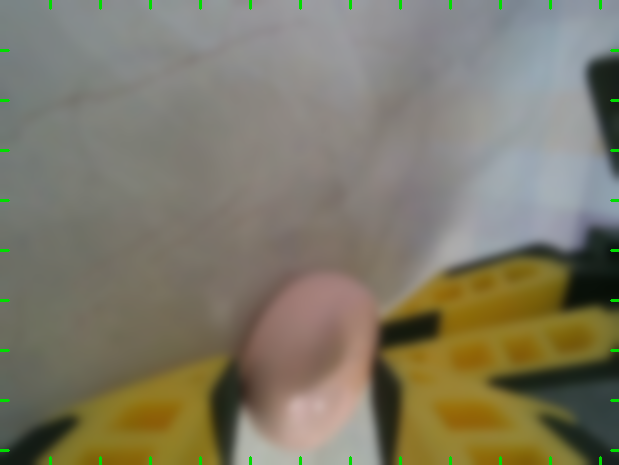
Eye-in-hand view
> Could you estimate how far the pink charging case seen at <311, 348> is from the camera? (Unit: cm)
9.6
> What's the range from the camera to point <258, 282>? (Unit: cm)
10.1
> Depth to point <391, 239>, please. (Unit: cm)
14.8
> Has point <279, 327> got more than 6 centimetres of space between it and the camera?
yes
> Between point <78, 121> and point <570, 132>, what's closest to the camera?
point <78, 121>
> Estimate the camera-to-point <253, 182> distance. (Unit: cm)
9.2
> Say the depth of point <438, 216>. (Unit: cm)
17.6
